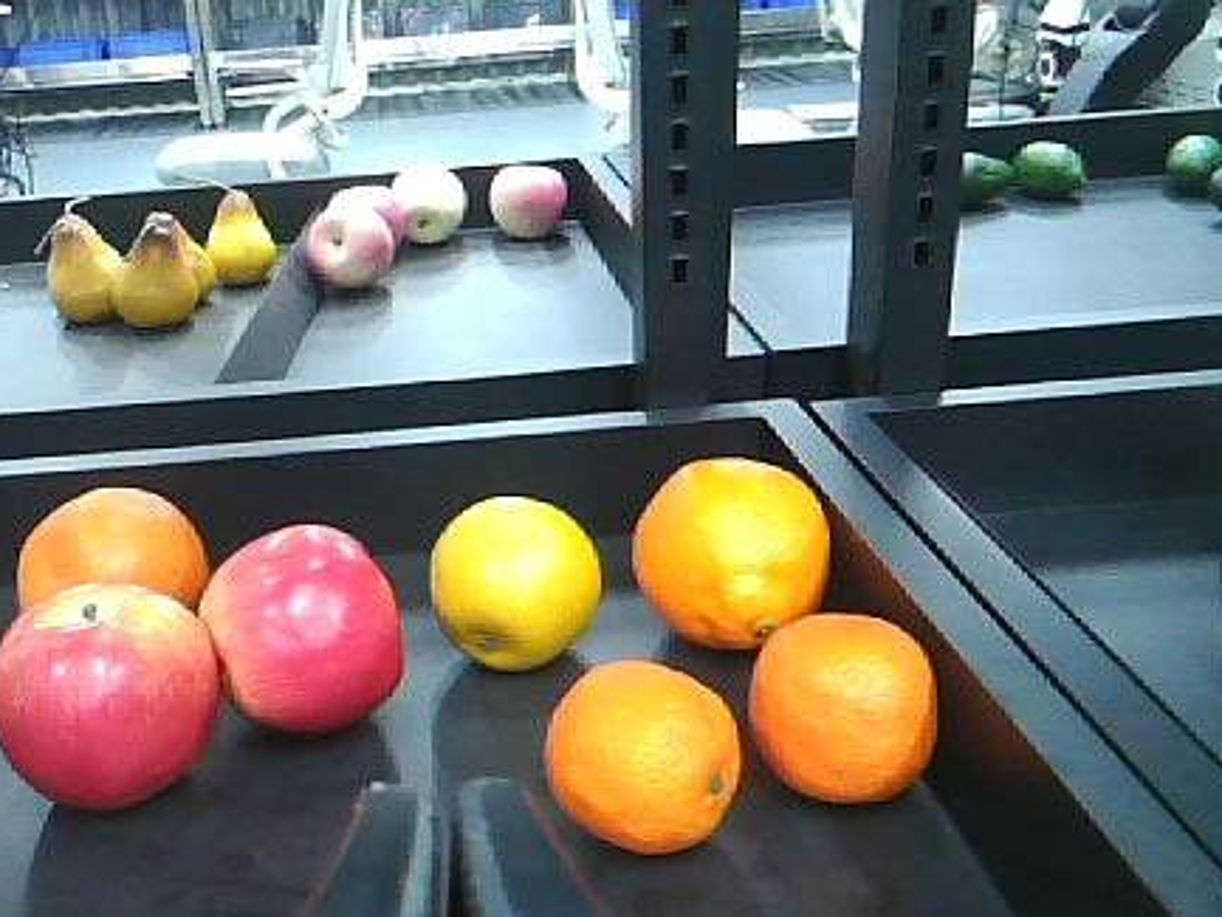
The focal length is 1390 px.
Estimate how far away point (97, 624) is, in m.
0.594
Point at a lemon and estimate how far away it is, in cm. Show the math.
Pixel: (512, 571)
Edge pixels: (515, 498), (515, 670)
Span in pixels = 670 - 498 = 172 px
True span: about 8.4 cm
Depth = focal length * true span / span in pixels = 1390 * 8.4 / 172 = 67.9 cm
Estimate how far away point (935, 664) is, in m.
0.571
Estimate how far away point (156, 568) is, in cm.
69.2
